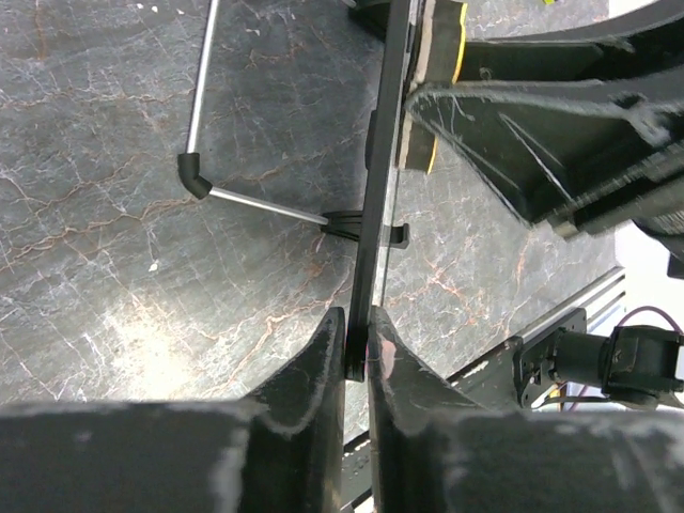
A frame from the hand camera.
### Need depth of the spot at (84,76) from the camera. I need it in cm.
about 21.8 centimetres

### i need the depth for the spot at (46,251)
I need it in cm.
about 21.2 centimetres

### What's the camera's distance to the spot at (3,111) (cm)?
about 19.9 centimetres

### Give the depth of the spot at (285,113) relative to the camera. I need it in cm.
about 29.4 centimetres

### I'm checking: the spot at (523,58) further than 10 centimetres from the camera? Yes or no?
yes

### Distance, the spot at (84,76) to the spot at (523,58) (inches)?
about 7.7 inches

